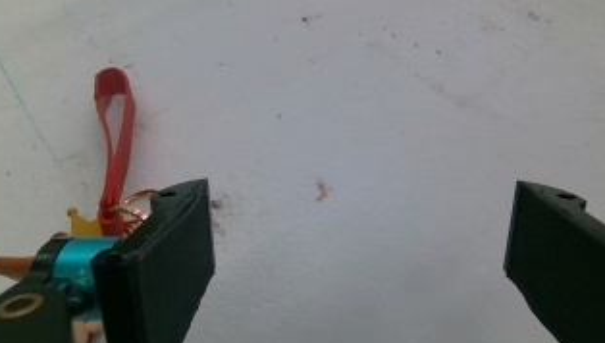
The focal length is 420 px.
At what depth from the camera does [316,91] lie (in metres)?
0.23

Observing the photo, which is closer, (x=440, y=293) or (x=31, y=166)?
(x=440, y=293)

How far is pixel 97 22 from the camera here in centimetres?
29.4

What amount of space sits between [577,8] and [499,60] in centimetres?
8.0

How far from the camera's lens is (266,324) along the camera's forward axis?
0.16 metres

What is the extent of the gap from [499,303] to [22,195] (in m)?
0.22

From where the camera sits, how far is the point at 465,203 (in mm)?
183

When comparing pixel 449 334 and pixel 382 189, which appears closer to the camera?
pixel 449 334

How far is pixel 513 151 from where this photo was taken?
0.20 m

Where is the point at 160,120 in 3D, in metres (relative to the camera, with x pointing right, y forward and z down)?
(-0.076, 0.230, -0.027)

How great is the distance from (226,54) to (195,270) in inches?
7.76

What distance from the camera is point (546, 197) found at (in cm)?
8.8

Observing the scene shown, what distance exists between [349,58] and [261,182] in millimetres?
100

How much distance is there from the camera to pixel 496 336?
148mm

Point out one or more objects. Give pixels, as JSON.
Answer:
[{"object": "keyring", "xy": [112, 137]}]

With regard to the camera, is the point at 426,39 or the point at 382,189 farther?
the point at 426,39

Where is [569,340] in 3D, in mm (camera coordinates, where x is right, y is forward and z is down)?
(51, 77, 32)

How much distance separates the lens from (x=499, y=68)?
0.774 ft
